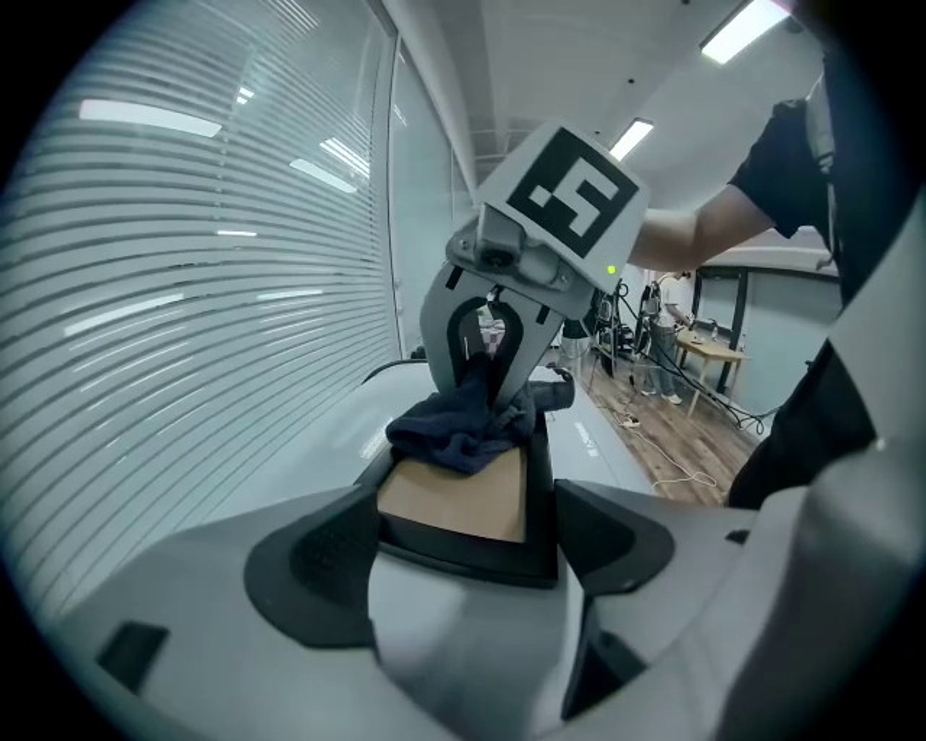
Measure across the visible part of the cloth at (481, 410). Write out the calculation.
Physical span ~ 5.9 cm
Edge pixels: (460, 384), (511, 448)
Apparent span = sqrt((511 - 460)**2 + (448 - 384)**2) = 82 px
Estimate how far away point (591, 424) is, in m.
0.189
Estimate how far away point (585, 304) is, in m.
0.136
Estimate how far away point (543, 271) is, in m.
0.120
